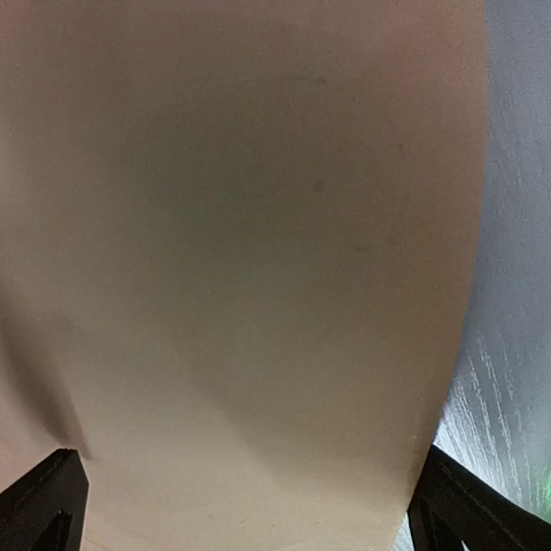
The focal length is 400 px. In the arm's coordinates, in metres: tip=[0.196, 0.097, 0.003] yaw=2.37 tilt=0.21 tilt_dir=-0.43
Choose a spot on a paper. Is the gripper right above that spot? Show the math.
Paper: at (230, 230)
Where the gripper would land: (252, 474)
Offset right in the image ≈ -0.005 m
Offset up in the image ≈ 0.064 m
Image right, in the arm's axes = (cos(yaw), sin(yaw)) = (cos(2.37), sin(2.37)) = (-0.717, 0.697)
Image up, in the arm's axes = (-sin(yaw), cos(yaw)) = (-0.697, -0.717)
Move = offset right × image right + offset up × image up = -0.005 × (-0.717, 0.697) + 0.064 × (-0.697, -0.717) = (-0.041, -0.049) m
New position = tip + move = (0.196, 0.097) + (-0.041, -0.049) = (0.155, 0.048) m
Length of the move = √((-0.041)² + (-0.049)²) = 0.064 m
Lined up (within 0.02 m)? 0.064 ≥ 0.02, so no
